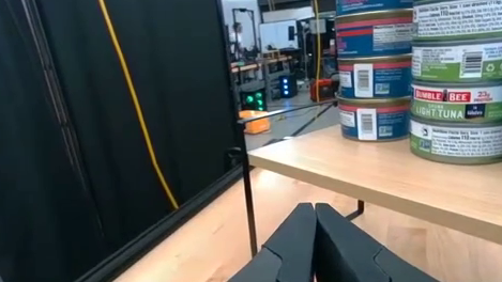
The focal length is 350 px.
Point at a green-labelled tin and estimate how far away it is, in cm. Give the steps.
Location: (483, 60)
Opposite edges: (468, 41), (470, 81)
Size in pixels = sqrt((470 - 468)**2 + (81 - 41)**2) = 40 px
Real size ~ 2.9 cm
Distance = focal length * real size / size in pixels = 350 * 2.9 / 40 = 25.4 cm
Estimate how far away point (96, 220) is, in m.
1.793
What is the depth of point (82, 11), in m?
1.503
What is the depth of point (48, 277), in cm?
130.3
